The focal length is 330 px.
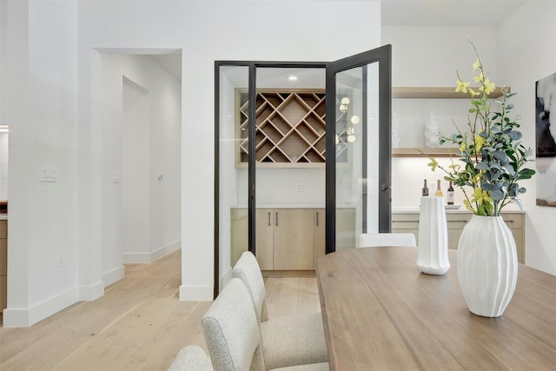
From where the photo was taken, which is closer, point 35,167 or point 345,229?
point 35,167

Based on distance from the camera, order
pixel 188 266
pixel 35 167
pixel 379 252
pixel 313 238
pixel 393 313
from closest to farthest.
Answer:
1. pixel 393 313
2. pixel 379 252
3. pixel 35 167
4. pixel 188 266
5. pixel 313 238

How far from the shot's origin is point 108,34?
3301 mm

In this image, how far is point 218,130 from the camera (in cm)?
330

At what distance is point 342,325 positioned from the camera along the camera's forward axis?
2.98ft

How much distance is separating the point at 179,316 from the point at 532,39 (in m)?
4.60

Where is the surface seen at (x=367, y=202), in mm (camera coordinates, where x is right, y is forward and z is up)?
(865, 3174, -169)

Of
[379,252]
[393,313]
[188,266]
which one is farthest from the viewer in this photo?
[188,266]

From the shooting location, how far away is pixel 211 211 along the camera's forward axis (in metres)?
3.30

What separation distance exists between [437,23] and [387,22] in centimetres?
63

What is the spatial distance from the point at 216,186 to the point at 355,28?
2139 mm

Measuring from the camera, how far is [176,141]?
19.2ft

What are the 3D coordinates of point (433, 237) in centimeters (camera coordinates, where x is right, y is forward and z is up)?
(65, 137, -22)

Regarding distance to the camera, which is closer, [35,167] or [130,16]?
[35,167]

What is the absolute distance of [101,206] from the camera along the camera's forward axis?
3494 millimetres

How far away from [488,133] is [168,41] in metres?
3.18

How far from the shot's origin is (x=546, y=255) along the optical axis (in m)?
3.40

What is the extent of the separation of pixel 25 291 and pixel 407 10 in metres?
4.72

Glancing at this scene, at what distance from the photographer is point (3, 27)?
9.96 feet

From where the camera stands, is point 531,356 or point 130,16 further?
point 130,16

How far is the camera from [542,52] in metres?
3.42

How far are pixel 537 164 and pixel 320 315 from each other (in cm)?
319

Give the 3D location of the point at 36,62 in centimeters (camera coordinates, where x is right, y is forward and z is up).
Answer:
(-205, 278, 105)
